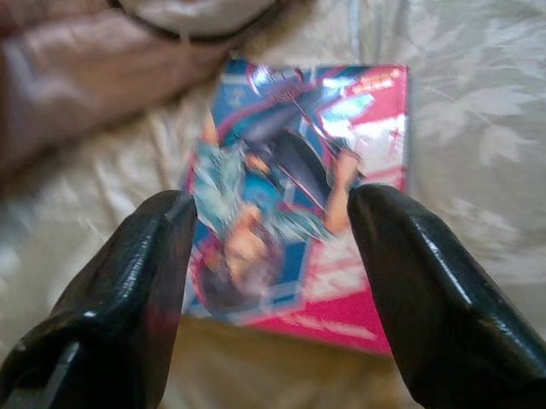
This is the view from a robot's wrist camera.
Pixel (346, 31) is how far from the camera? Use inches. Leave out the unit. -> 12.0
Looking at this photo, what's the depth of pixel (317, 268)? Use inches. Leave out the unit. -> 7.6
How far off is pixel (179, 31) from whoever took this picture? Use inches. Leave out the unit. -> 11.6
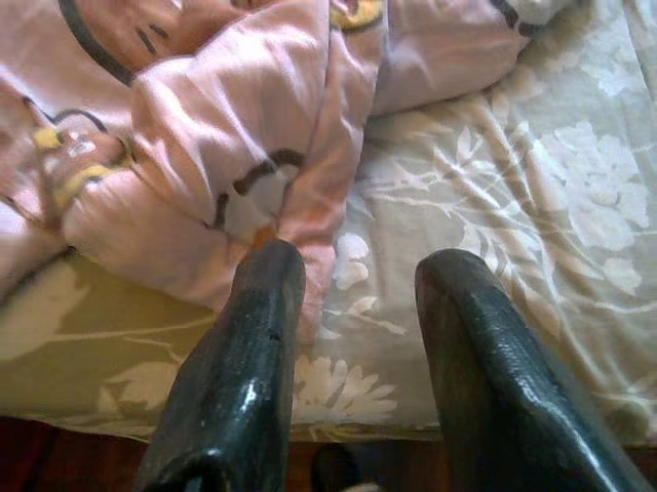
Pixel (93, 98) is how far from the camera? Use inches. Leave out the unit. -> 10.6
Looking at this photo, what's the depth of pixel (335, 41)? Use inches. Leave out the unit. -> 9.4
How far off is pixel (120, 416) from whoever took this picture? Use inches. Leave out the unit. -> 11.5
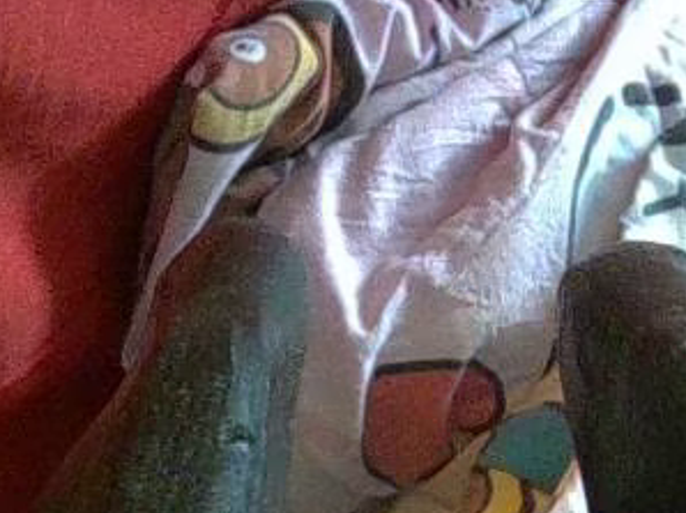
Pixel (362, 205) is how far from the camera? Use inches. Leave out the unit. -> 13.6
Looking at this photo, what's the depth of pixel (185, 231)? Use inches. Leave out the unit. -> 12.8
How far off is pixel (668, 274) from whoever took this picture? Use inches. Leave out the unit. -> 3.6
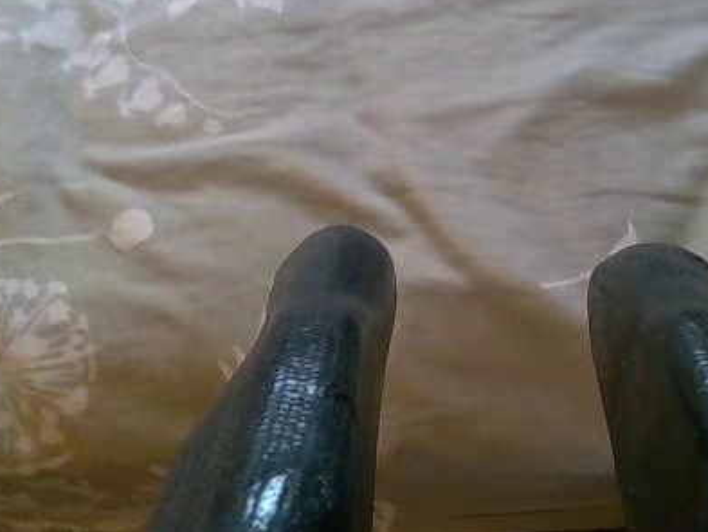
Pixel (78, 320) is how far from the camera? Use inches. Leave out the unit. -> 13.3
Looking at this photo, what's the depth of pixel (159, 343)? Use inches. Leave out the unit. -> 12.9
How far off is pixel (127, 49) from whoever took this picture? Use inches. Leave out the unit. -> 15.2
